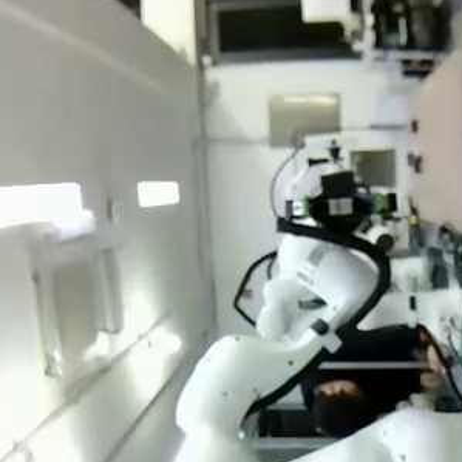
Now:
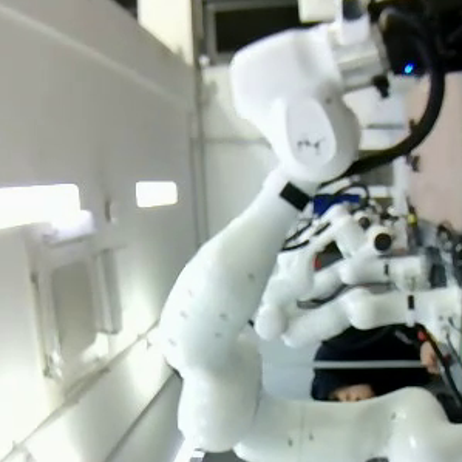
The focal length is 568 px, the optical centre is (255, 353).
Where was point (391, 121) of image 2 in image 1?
[394, 122]
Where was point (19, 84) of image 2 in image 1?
[22, 82]
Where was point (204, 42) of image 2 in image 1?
[207, 42]
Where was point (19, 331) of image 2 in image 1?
[19, 330]
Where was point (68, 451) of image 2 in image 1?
[69, 451]
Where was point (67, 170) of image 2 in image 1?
[69, 170]
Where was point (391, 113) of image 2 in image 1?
[393, 114]
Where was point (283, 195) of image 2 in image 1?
moved
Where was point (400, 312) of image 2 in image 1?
[402, 313]
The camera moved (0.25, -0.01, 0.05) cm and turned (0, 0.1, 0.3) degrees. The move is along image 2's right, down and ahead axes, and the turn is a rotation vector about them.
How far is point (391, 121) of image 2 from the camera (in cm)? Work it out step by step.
Match in image 1: (394, 122)
Lens distortion: too large to triangulate
Depth ≈ 527.0 cm
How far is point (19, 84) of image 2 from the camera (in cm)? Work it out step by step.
Match in image 1: (22, 82)
Lens distortion: too large to triangulate
Depth ≈ 243.1 cm
